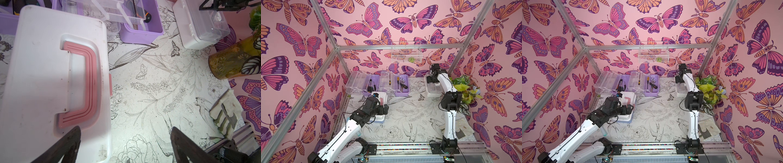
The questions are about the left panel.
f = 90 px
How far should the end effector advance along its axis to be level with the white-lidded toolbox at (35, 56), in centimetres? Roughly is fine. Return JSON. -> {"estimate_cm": 7}
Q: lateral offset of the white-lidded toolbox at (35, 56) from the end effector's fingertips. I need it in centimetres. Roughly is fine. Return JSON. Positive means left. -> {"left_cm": 13}
